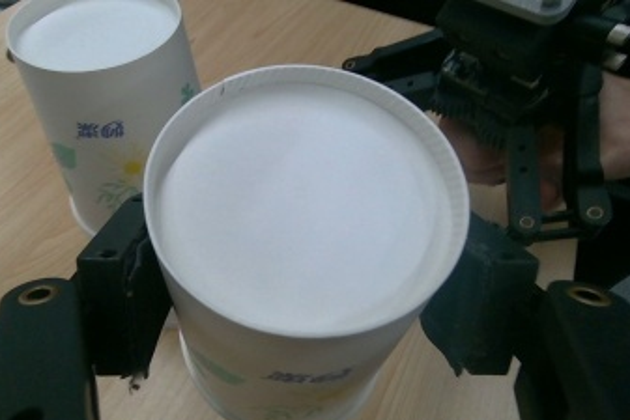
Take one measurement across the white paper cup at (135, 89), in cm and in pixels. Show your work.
True size ≈ 5.3 cm
Edges: (43, 125), (193, 67)
Apparent size = sqrt((193 - 43)^2 + (125 - 67)^2) = 161 px
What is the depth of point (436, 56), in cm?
21.0
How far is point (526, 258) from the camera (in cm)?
7.2
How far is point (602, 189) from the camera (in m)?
0.157
